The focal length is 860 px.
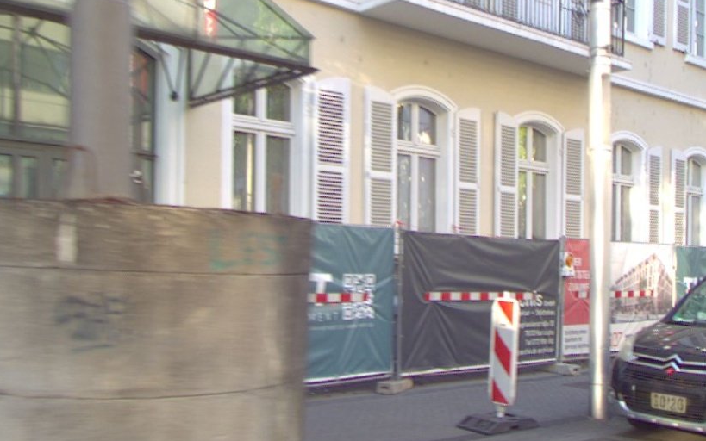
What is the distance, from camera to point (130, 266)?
3601mm

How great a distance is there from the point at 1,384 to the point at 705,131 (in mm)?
16632

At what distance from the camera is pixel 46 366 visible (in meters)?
3.53

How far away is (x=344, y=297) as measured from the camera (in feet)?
32.9

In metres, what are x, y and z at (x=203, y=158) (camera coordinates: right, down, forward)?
(-1.71, -0.68, 9.89)

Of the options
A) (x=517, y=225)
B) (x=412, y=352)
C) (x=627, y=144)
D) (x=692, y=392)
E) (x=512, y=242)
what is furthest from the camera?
(x=627, y=144)

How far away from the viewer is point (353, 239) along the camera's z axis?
10.2 metres

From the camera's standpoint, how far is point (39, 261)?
3.52 m

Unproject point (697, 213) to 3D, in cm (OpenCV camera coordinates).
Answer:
(714, -13, 1783)

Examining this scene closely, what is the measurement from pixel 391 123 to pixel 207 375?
830 centimetres

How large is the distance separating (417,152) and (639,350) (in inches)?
198

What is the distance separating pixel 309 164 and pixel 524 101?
450 centimetres

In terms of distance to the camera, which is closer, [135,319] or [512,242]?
[135,319]

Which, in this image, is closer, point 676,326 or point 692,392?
point 692,392

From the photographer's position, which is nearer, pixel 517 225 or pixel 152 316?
pixel 152 316

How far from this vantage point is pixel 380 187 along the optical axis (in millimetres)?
11606

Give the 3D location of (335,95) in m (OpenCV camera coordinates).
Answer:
(-0.22, -1.54, 11.05)

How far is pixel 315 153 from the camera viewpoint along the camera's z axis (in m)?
10.8

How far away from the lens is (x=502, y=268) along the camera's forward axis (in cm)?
1200

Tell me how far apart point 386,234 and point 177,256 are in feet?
23.1

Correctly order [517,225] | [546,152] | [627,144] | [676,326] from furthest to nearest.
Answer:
[627,144], [546,152], [517,225], [676,326]

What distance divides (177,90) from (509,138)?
581 cm

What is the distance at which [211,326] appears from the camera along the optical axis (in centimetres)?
376
